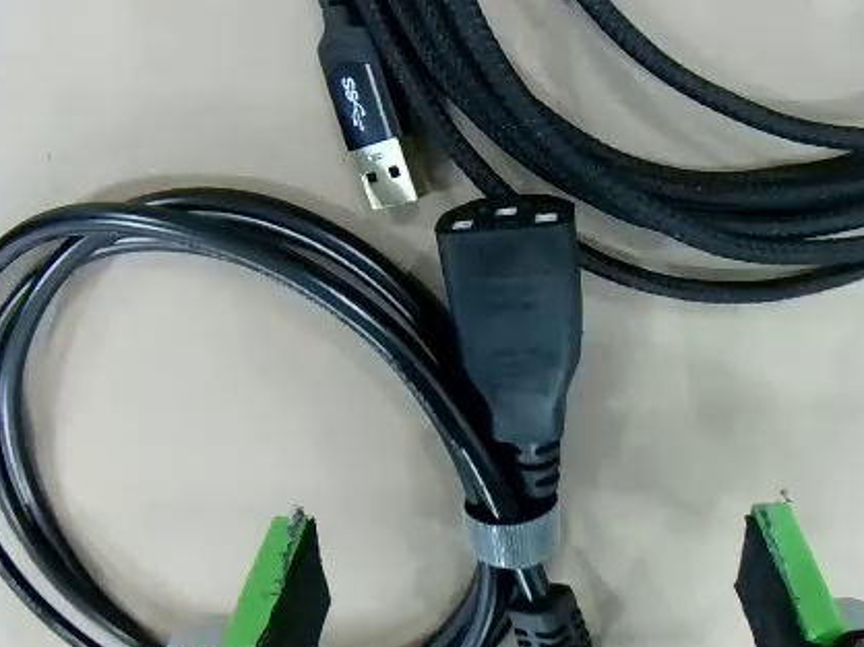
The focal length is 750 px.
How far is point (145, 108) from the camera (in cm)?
13.3
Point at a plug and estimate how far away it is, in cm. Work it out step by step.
Pixel: (505, 247)
Endpoints: (460, 354), (580, 342)
Span in the image = sqrt((580 - 460)^2 + (354 - 342)^2) = 121 px
Physical span: about 2.0 cm
Depth = focal length * physical span / span in the image = 750 * 2.0 / 121 = 12.4 cm
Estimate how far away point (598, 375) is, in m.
0.15
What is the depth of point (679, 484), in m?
0.16
